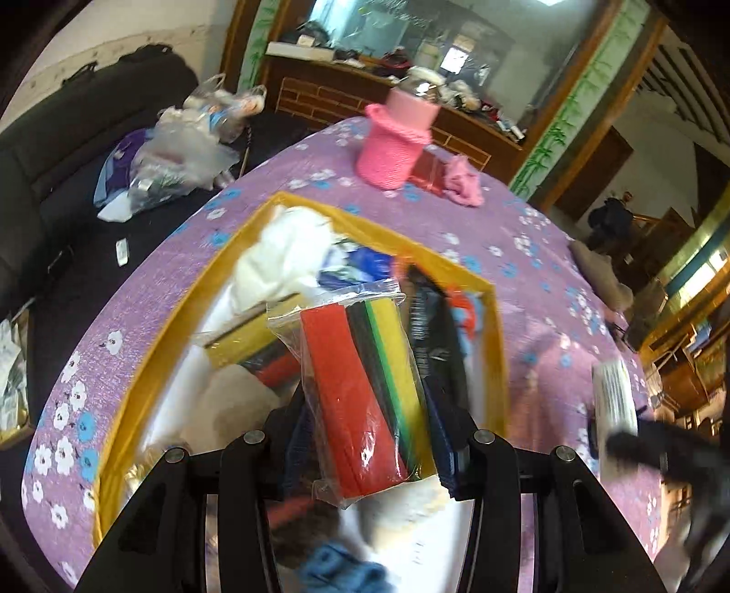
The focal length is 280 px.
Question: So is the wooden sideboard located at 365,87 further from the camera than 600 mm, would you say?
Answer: Yes

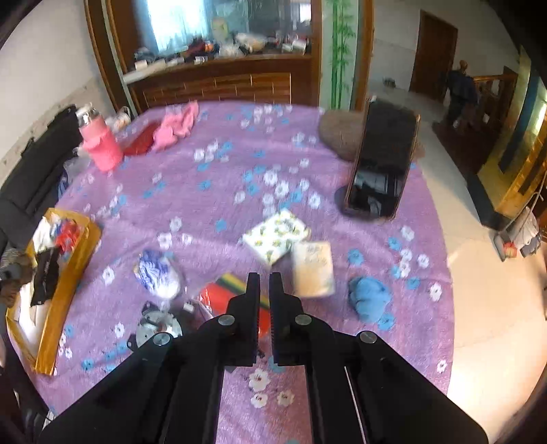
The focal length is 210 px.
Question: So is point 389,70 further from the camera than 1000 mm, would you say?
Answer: Yes

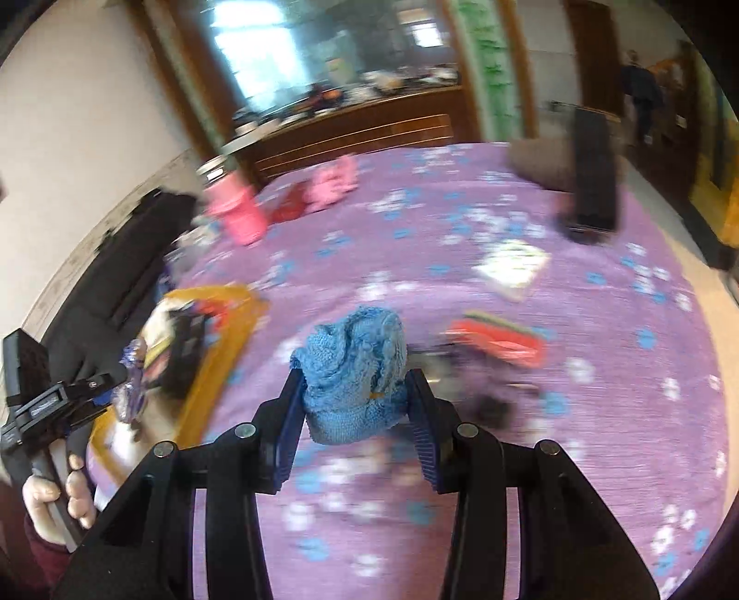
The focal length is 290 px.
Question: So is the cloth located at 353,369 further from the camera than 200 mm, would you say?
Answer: No

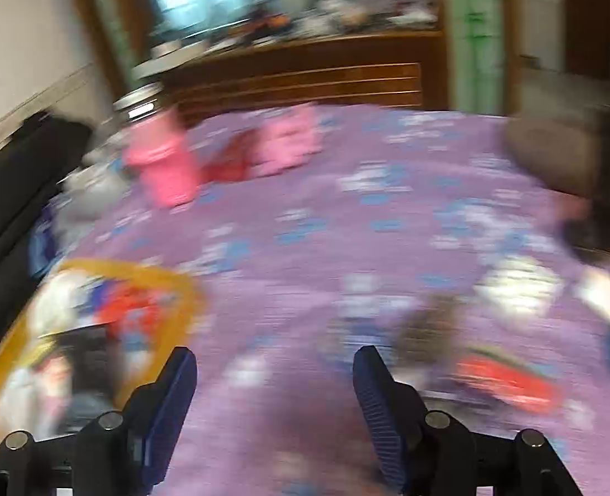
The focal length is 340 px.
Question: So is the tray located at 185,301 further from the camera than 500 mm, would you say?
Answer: No

